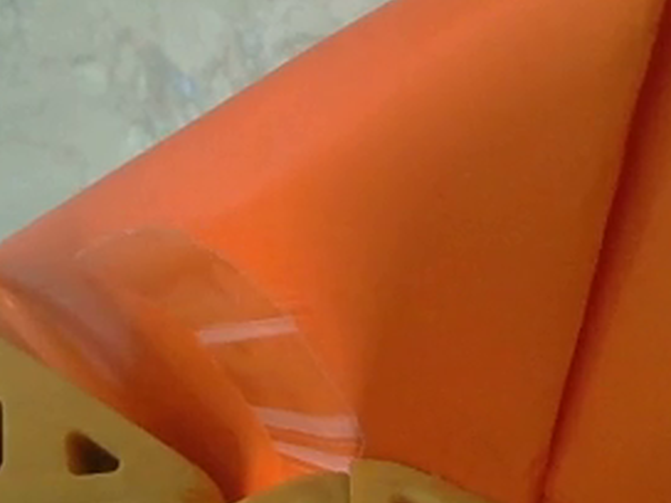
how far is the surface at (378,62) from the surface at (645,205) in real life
roughly 2.6 cm
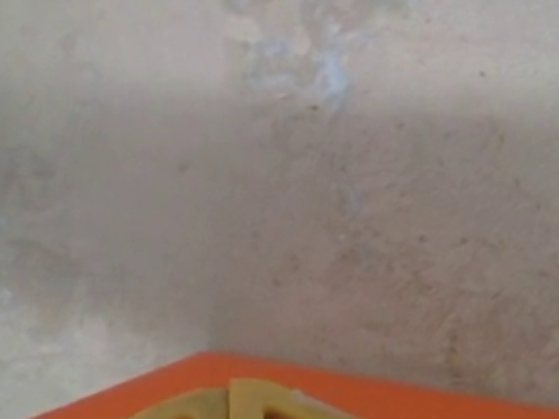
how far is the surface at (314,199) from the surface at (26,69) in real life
roughly 15.2 cm
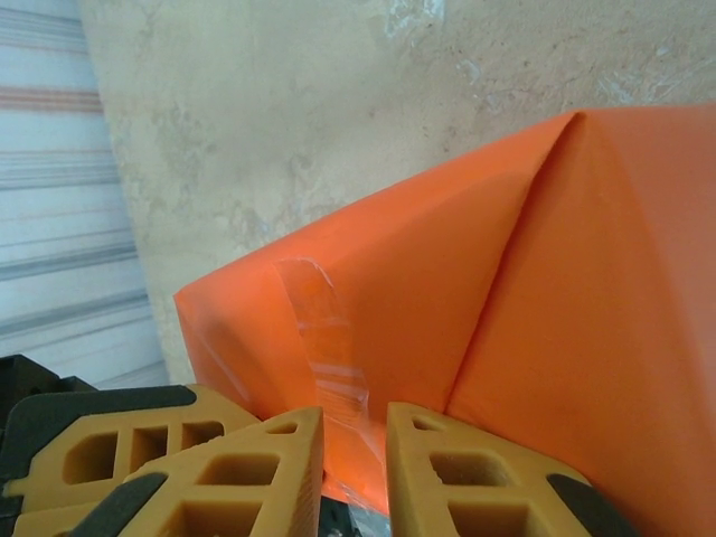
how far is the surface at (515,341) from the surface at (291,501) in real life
roughly 4.0 cm
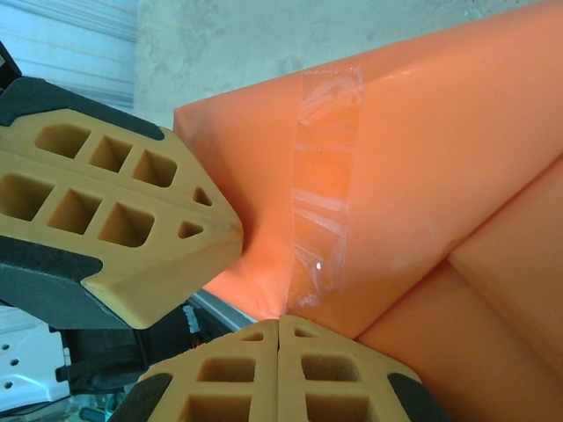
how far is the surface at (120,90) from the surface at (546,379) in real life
roughly 70.4 cm
